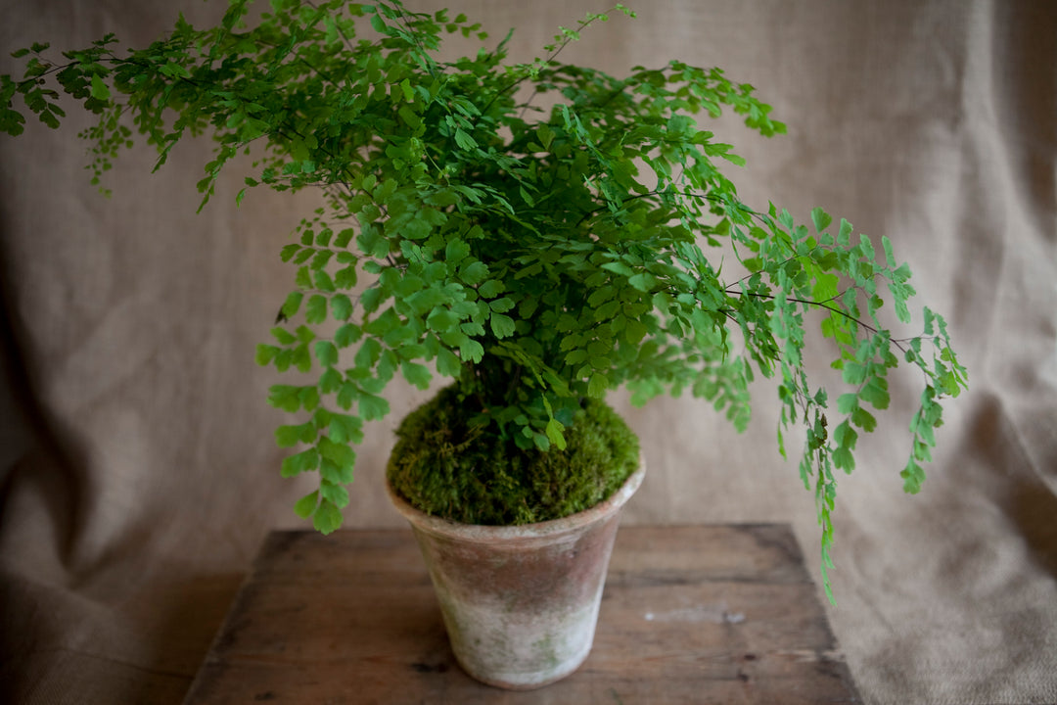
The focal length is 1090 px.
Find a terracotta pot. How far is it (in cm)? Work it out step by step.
Pixel: (521, 587)
Edge pixels: (445, 615), (608, 558)
Span in the image = √((608 - 445)² + (615 - 558)²) = 173 px
Physical span ≈ 9.8 cm
Distance from the camera = focal length · physical span / span in the image = 1090 · 9.8 / 173 = 61.7 cm
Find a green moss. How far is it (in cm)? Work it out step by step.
Pixel: (503, 467)
Edge pixels: (389, 465), (636, 465)
Span in the image = 636 - 389 = 247 px
Physical span ≈ 13.8 cm
Distance from the camera = focal length · physical span / span in the image = 1090 · 13.8 / 247 = 60.9 cm
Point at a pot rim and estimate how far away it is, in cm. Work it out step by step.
Pixel: (518, 529)
Edge pixels: (414, 527), (625, 503)
Span in the image = √((625 - 414)² + (527 - 503)²) = 212 px
Physical span ≈ 11.4 cm
Distance from the camera = focal length · physical span / span in the image = 1090 · 11.4 / 212 = 58.6 cm
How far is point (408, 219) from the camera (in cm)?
46.6
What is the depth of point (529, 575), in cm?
60.5
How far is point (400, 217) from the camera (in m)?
0.46
